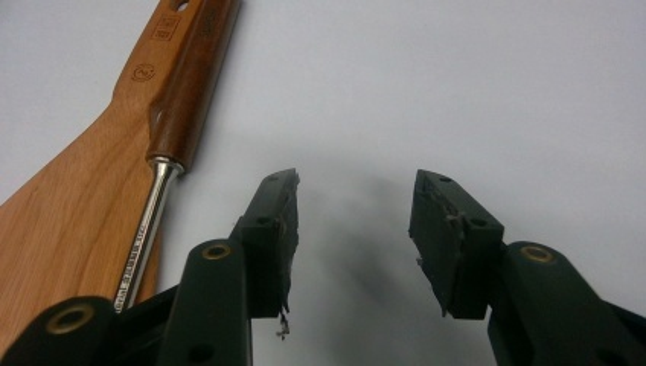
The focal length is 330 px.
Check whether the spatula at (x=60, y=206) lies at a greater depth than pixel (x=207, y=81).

No.

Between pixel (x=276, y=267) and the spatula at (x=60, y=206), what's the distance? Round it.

11 centimetres.

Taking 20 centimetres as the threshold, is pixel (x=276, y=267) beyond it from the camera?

No.

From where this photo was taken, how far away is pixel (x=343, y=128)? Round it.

15 centimetres.

